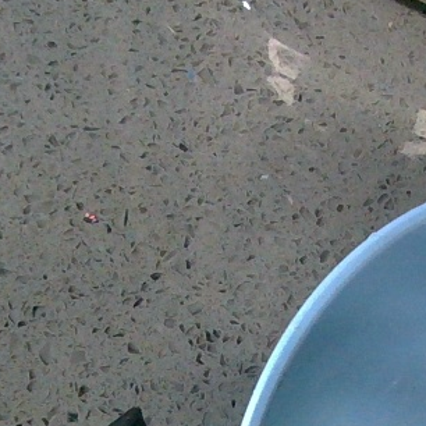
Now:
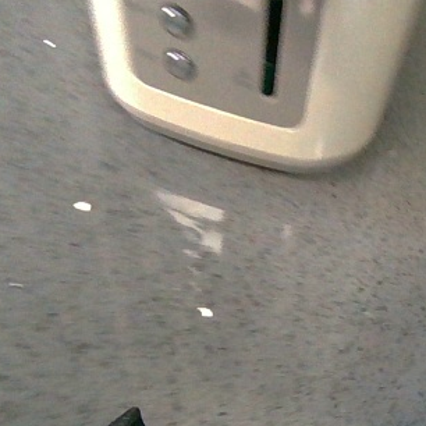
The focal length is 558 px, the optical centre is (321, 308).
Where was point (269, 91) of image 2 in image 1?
out of view
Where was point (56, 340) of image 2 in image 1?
[170, 328]
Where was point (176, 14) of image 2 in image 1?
out of view
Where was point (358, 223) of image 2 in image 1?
out of view
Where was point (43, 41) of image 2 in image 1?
out of view
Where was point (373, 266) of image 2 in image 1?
out of view
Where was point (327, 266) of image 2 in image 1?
out of view
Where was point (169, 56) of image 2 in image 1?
out of view
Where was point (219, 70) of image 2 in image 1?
out of view
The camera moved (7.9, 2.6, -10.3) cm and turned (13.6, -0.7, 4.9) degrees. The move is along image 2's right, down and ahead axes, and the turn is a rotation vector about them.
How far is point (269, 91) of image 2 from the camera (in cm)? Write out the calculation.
In image 1: out of view, so can't triangulate
Estimated depth ≈ 24.4 cm
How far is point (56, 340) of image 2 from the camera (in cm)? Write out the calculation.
In image 1: (170, 328)
Lens distortion: small
Corrected for the turn = (170, 328) rotated by (-13.6, 0.7, -4.9) degrees = (180, 477)
Disparity in y = 477 - 340 = 137 px
Pixels from centre = 477 - 308 = 169 px
Depth = (focal length * move down - pixels from centre * move ahead) / disparity = (558 * 2.6 - 169 * (-10.3)) / 137 = (1450.8 - (-1740.7)) / 137 = 3191.5 / 137 = 23.3 cm
